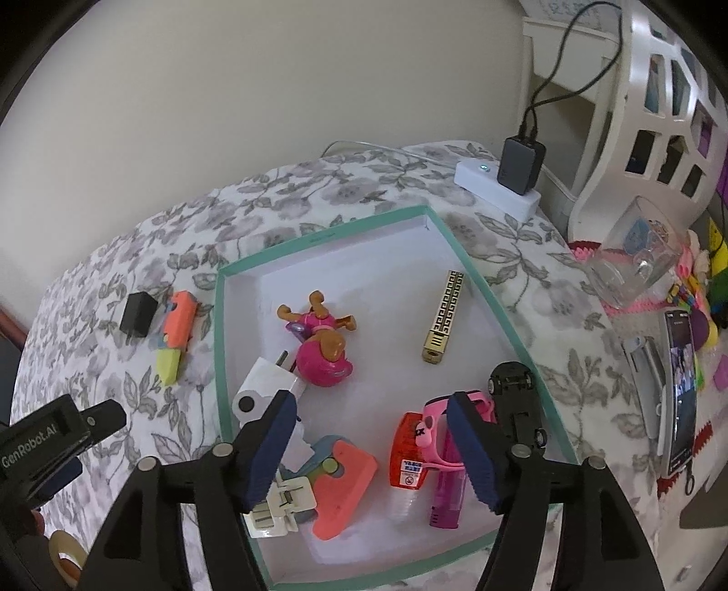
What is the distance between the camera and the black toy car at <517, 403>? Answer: ~16.7cm
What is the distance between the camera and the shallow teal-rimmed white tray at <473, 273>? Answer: ~22.7cm
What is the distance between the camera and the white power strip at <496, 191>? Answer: ~29.5cm
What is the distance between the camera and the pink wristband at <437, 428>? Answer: ~15.4cm
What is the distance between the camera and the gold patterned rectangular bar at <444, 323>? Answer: ~20.7cm
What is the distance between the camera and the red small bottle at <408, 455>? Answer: ~16.3cm
